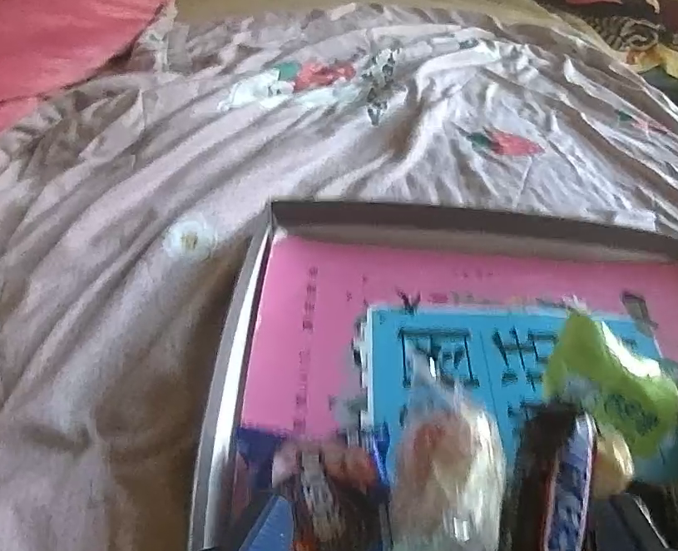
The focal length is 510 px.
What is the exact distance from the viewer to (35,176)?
398 millimetres

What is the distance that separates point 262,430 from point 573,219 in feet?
0.743

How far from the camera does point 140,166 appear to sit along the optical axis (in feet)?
1.217

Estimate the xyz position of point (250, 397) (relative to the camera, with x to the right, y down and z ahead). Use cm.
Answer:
(-4.1, 5.4, 22.8)

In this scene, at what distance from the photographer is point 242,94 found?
481 mm

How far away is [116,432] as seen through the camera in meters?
0.211

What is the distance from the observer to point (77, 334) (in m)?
0.240

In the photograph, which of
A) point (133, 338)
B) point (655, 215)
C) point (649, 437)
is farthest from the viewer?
point (655, 215)

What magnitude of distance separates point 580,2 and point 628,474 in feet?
5.222

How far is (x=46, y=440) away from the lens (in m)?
0.205

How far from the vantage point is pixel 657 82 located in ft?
4.197

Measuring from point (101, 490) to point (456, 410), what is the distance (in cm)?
15.3

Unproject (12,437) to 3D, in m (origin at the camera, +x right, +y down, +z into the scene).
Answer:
(-0.161, 0.066, 0.202)

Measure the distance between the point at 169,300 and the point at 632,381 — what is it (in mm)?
228

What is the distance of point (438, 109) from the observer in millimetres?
481

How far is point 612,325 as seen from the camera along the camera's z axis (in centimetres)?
26.6

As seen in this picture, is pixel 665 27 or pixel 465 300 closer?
pixel 465 300

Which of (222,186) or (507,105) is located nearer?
(222,186)

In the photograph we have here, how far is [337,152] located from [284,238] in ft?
0.446

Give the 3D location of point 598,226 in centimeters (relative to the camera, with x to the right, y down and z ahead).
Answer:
(16.3, -3.6, 30.0)

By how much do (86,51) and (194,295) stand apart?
0.573 meters

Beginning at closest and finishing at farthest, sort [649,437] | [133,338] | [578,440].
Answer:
[578,440]
[649,437]
[133,338]

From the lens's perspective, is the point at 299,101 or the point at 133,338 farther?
the point at 299,101
